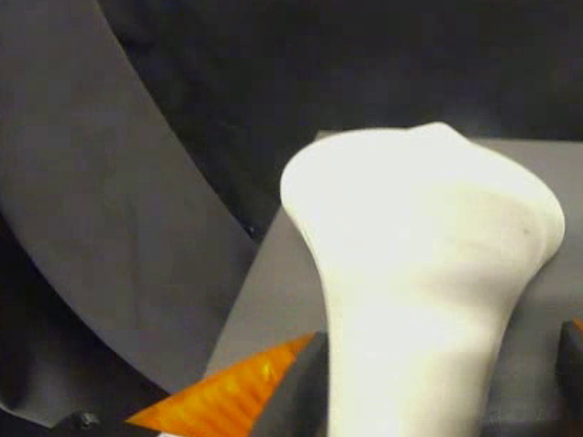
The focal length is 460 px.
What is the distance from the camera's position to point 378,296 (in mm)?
153

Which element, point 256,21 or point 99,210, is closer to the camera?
point 99,210

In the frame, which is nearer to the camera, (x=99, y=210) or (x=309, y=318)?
(x=99, y=210)

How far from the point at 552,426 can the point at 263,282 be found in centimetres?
14.1

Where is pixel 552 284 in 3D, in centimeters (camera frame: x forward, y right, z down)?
(17.0, 10.6, 3.5)

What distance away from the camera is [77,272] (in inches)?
6.21

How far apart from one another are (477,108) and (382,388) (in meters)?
0.774

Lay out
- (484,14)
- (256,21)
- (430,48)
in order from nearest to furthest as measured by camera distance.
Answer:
(484,14), (430,48), (256,21)

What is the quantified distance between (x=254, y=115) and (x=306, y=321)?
842 mm

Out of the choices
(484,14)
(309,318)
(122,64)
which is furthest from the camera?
(484,14)

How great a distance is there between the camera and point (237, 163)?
112.6 centimetres

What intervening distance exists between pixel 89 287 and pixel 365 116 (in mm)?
782

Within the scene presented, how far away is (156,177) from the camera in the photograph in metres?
0.179

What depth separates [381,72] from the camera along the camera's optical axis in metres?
0.785

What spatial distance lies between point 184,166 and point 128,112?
43 mm

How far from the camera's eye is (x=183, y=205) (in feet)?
0.645

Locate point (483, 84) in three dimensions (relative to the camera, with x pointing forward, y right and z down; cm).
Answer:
(73.5, 33.2, -27.3)

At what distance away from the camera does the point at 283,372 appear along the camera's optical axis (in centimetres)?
13.2

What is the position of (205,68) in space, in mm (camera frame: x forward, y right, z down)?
(924, -197, -345)

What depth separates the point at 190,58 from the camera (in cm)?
91.8

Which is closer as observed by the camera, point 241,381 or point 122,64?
point 241,381

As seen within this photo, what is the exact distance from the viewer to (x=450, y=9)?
0.644 metres

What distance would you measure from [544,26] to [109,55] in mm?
719
